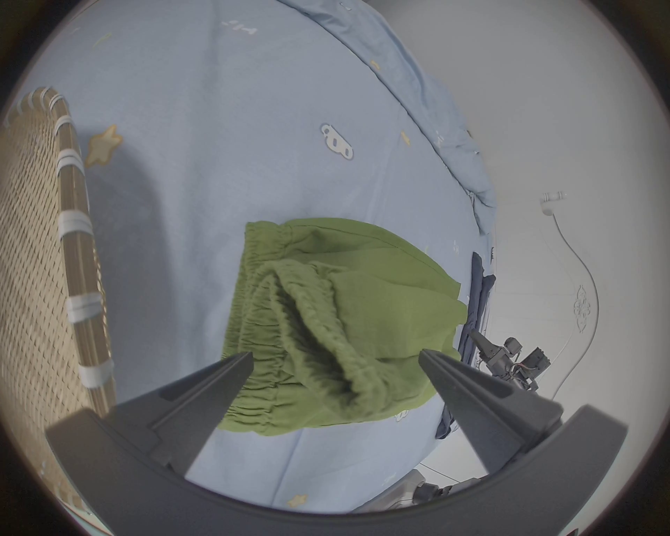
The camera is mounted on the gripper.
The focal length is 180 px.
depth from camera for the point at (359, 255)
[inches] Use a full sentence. The range from the camera to the point at (359, 255) is 7.0 inches.
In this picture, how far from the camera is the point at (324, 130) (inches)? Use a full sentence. The estimated depth of the point at (324, 130) from the camera is 7.0 inches.
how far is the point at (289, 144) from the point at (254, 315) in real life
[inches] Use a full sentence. The 3D distance between the point at (254, 315) and the point at (289, 144) comes to 6.2 inches.
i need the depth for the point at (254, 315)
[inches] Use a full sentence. In camera coordinates, the point at (254, 315) has a depth of 4.0 inches.
